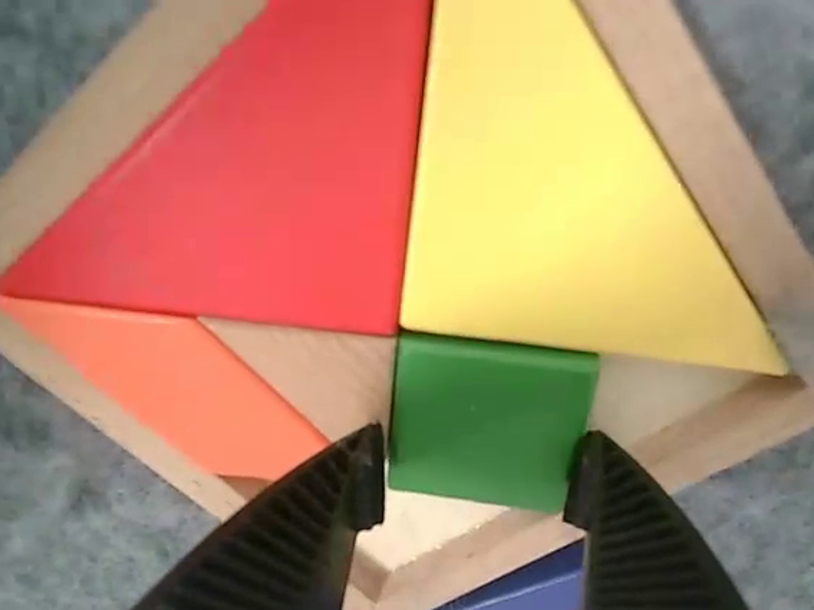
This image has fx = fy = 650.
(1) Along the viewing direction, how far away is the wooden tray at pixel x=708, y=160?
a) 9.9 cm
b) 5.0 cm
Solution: a) 9.9 cm
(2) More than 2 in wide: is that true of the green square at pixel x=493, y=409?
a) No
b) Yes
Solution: a) No
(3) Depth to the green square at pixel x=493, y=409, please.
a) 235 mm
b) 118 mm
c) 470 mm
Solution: b) 118 mm
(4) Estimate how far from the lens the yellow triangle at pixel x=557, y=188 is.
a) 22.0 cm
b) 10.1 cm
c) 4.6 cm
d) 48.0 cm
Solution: b) 10.1 cm
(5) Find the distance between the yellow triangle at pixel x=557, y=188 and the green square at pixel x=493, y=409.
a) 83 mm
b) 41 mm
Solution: b) 41 mm
